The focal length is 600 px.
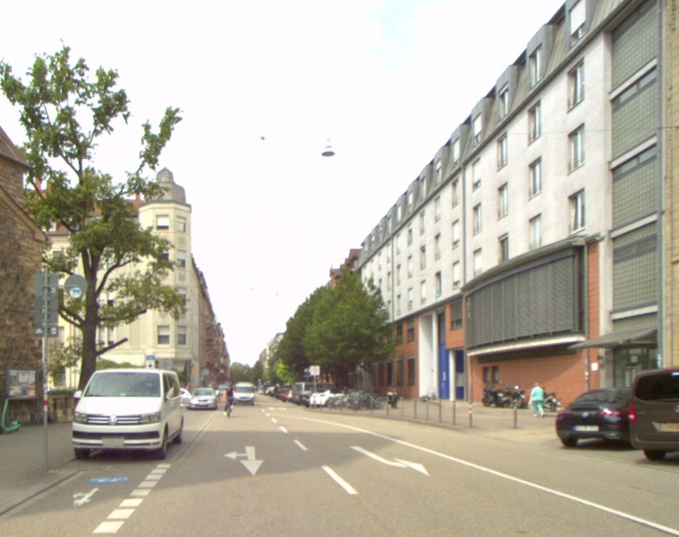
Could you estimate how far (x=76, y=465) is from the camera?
10923 mm

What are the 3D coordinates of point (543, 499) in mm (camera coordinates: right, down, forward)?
(2903, 3365, 8753)

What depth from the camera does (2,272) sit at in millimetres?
18530

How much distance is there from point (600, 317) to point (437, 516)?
837 inches

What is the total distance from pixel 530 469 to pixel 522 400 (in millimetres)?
20039

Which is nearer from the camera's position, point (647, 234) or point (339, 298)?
point (647, 234)

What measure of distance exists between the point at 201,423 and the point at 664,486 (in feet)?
57.6

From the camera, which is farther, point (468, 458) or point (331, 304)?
point (331, 304)

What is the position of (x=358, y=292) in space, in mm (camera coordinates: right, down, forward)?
(1175, 2244, 52164)

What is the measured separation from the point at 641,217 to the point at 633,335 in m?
4.70

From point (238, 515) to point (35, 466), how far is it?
19.2ft

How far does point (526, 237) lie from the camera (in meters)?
33.6

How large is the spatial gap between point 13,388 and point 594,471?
1664cm

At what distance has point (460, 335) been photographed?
41.6 metres

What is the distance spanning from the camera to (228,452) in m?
14.0

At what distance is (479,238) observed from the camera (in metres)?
39.7

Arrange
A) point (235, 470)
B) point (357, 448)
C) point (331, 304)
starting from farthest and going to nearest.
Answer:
point (331, 304), point (357, 448), point (235, 470)

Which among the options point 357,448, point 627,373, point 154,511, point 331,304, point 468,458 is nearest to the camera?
point 154,511

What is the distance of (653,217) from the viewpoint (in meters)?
24.4

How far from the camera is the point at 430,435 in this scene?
19951 mm

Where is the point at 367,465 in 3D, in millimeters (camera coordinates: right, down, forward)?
(532, 4042, 12030)

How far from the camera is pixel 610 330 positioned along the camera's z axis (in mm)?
25987

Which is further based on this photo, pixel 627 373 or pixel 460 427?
pixel 627 373
